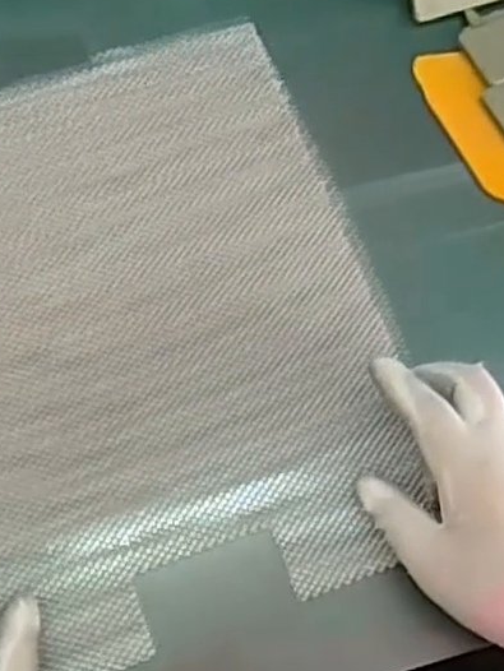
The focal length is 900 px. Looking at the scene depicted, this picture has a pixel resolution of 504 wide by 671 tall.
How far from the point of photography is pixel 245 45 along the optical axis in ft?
1.792

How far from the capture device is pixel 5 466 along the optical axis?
1.486 feet

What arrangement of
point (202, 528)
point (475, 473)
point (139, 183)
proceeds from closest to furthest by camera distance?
point (475, 473), point (202, 528), point (139, 183)

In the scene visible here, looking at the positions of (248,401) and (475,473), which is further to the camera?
(248,401)

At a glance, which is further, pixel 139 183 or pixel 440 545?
pixel 139 183

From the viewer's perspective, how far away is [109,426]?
477 mm

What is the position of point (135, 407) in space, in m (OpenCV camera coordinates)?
(-0.063, 0.039, 0.483)

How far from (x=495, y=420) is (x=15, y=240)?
271mm

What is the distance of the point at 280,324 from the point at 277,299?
0.015 meters

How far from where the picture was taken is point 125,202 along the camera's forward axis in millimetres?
517

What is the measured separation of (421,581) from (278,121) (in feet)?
0.889

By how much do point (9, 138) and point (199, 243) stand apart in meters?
0.124

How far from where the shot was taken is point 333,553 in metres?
0.456

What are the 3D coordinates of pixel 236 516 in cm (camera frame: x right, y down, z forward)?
(-0.8, 9.4, 46.7)

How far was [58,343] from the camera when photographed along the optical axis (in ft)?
1.585

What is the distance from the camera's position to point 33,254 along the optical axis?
496 millimetres

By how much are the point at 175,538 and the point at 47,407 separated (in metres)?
0.096

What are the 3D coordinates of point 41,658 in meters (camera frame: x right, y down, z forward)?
(-0.102, 0.157, 0.427)

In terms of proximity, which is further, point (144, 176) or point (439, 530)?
point (144, 176)

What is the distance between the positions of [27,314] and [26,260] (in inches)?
1.25

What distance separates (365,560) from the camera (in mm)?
451

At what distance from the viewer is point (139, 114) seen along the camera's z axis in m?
0.532

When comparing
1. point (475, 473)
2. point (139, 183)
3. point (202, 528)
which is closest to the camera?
point (475, 473)
